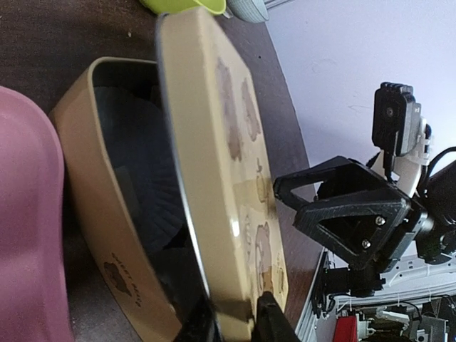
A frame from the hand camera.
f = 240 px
Q1. Where should a text box go to avoid covering the pink tray seen at (29, 142), left or right?
A1. right

Q2. To keep the part of the pink tray seen at (29, 142) in view, which half of the photo should you cover, the left or right?
A2. right

